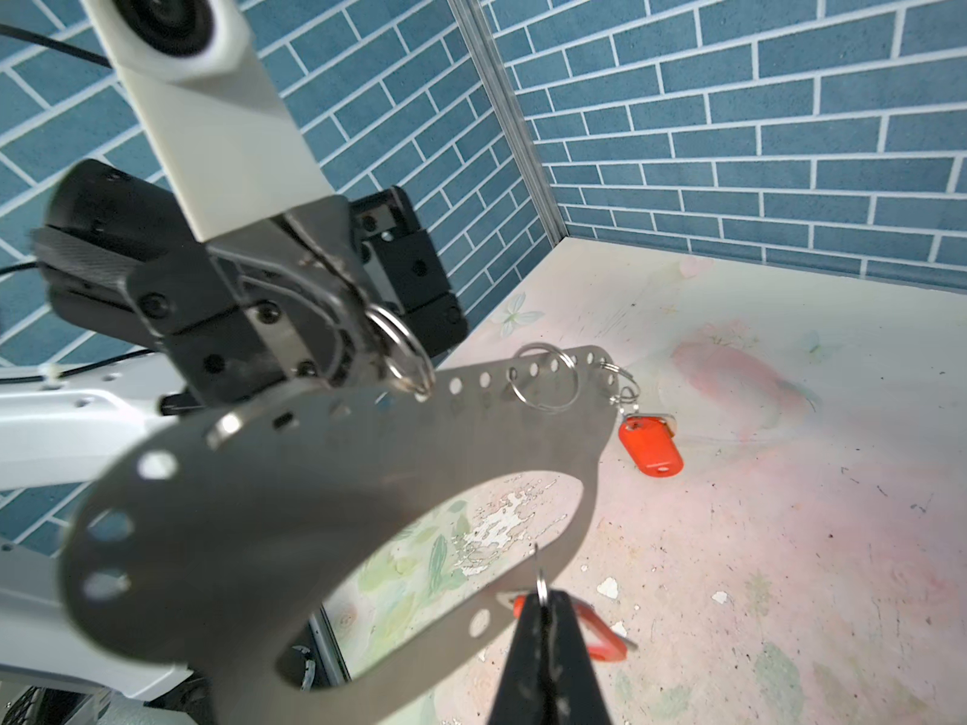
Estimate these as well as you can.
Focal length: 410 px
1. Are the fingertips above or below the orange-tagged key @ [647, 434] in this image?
below
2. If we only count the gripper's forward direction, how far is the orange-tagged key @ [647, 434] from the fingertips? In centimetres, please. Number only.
32
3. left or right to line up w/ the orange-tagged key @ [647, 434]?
right
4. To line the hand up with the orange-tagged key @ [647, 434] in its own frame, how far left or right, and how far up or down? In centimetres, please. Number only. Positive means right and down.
(12, 17)
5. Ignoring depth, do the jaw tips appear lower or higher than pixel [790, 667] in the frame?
higher
